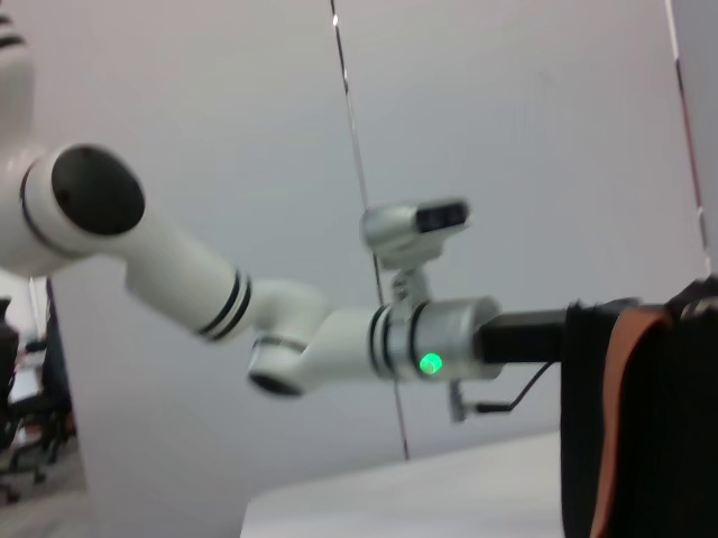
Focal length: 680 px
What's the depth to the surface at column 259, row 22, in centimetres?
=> About 82.8 cm from the camera.
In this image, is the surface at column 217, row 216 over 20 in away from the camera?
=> yes
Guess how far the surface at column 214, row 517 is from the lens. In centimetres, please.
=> Depth: 83.9 cm.
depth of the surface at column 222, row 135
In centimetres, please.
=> I'd estimate 82.9 cm.
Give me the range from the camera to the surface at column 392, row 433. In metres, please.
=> 0.845 m.
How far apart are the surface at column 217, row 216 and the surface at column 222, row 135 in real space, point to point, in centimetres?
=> That's roughly 10.0 cm.
